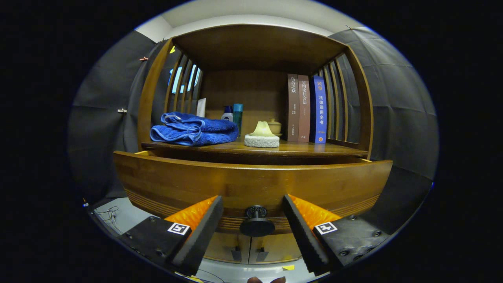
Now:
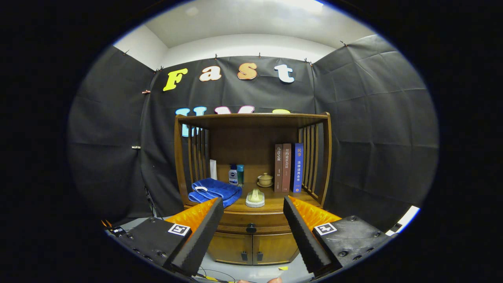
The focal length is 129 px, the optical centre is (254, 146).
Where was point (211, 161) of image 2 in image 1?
[200, 101]
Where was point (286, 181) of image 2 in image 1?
[304, 123]
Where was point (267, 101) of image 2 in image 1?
hidden
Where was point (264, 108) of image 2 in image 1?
hidden
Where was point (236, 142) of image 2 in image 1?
[235, 82]
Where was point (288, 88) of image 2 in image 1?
hidden
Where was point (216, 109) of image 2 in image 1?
hidden
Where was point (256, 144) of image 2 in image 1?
[260, 86]
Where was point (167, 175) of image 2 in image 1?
hidden
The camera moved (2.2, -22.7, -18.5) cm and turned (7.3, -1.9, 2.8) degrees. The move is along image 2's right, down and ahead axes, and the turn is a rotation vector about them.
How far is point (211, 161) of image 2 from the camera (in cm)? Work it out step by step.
Same point in image 1: (200, 101)
Lens distortion: too large to triangulate
Depth by eye ≈ 66.0 cm
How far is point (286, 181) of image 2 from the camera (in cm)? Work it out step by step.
Same point in image 1: (304, 123)
Lens distortion: too large to triangulate
Depth by eye ≈ 56.9 cm
